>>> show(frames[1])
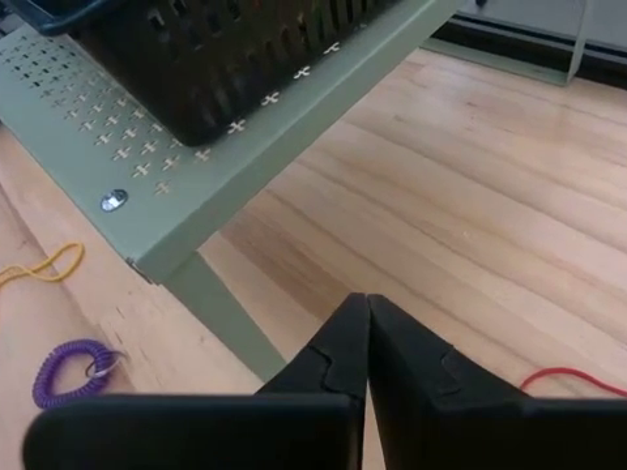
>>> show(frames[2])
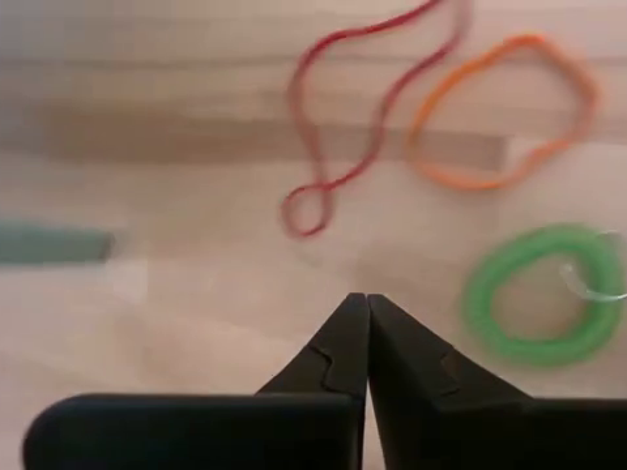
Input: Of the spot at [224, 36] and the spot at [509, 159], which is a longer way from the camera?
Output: The spot at [224, 36] is more distant.
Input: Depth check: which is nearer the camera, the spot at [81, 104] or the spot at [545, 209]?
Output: It looks like the spot at [545, 209] is nearer.
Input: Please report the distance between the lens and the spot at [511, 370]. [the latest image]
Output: It's 0.150 m away.
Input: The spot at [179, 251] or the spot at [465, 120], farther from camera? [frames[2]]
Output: That would be the spot at [179, 251].
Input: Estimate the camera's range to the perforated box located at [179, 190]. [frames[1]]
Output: The perforated box located at [179, 190] sits about 0.133 m away.
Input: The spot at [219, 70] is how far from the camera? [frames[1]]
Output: It's 0.123 m away.
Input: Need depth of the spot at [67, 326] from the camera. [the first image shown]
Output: Roughly 0.317 m from the viewpoint.
